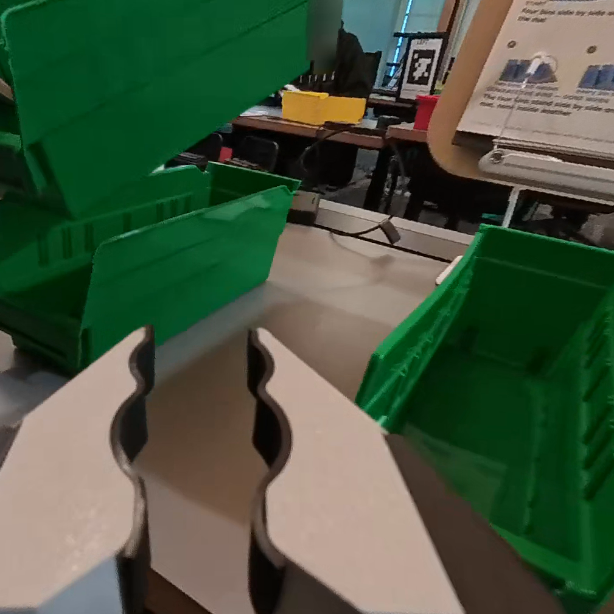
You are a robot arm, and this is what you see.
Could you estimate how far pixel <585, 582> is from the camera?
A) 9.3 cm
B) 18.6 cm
B

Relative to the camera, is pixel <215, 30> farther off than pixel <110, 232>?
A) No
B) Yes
A

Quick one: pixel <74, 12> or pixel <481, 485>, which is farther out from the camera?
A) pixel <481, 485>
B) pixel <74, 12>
A

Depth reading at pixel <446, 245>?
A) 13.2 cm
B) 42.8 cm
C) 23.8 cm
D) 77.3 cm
D

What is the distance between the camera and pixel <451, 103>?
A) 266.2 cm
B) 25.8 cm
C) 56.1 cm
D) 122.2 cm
C

